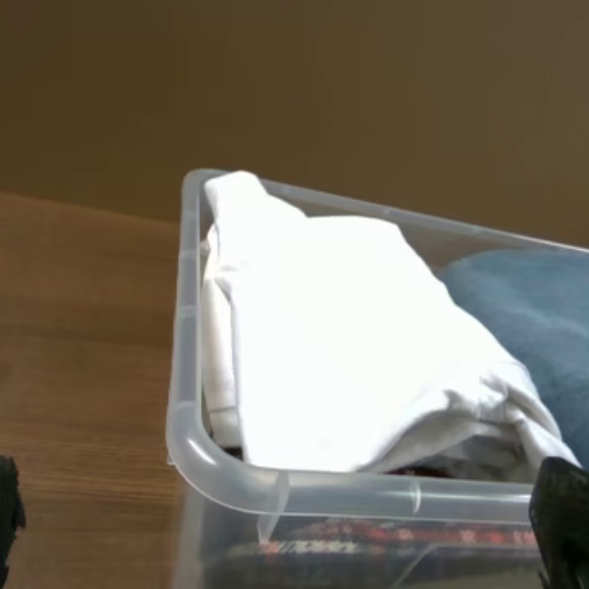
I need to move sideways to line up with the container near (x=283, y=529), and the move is 0.2 cm to the right.
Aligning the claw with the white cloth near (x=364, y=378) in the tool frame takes 3.6 cm to the right and 5.7 cm down.
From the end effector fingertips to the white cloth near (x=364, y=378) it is 13.3 cm.
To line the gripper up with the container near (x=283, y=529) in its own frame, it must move 6.8 cm down.
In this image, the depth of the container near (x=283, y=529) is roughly 16.8 cm.
